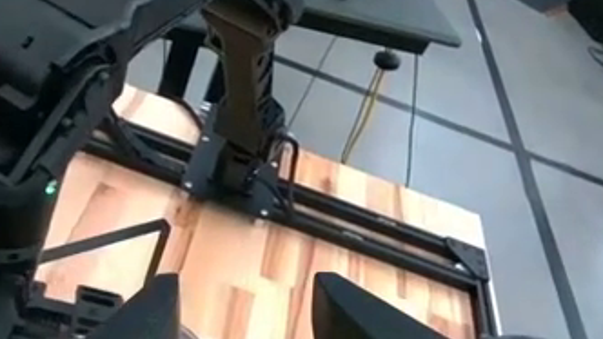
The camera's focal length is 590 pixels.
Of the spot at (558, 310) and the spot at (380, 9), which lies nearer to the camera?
spot at (380, 9)
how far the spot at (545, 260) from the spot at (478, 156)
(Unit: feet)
2.2
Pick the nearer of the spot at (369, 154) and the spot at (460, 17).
spot at (369, 154)
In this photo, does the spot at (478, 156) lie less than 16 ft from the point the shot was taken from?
yes
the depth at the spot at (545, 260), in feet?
8.6
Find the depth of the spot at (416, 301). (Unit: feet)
2.7
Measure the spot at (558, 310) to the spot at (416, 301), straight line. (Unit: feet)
5.9
